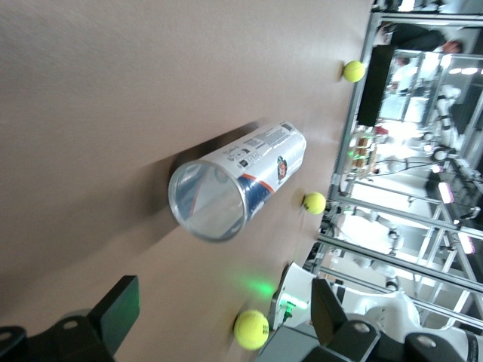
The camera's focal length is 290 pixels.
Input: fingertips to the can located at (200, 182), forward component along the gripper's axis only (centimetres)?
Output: 10.0 centimetres
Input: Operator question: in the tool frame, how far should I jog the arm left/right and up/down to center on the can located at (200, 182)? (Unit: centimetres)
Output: 2.8 centimetres to the left / 5.5 centimetres up
